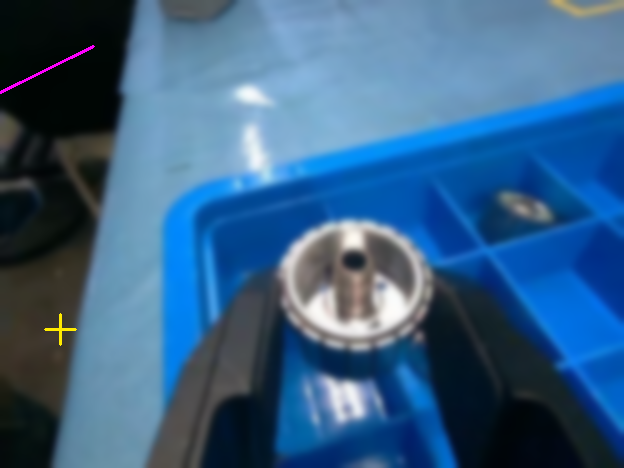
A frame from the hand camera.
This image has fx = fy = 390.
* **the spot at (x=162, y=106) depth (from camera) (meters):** 0.320
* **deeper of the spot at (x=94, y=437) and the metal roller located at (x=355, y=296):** spot at (x=94, y=437)
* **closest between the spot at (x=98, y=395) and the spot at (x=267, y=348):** spot at (x=267, y=348)
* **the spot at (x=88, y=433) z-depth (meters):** 0.154
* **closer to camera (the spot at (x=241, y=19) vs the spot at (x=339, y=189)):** spot at (x=339, y=189)
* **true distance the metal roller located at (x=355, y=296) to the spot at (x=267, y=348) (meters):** 0.026
